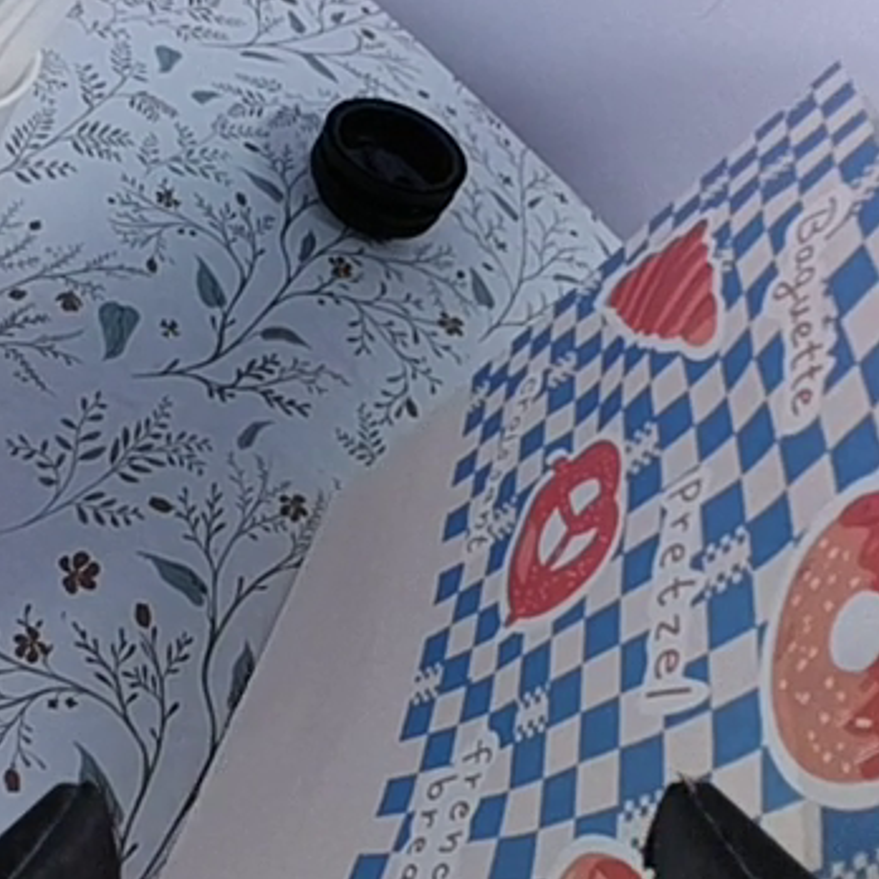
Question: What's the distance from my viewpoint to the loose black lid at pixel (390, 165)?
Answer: ~0.515 meters

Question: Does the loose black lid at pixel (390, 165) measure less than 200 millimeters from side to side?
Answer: yes

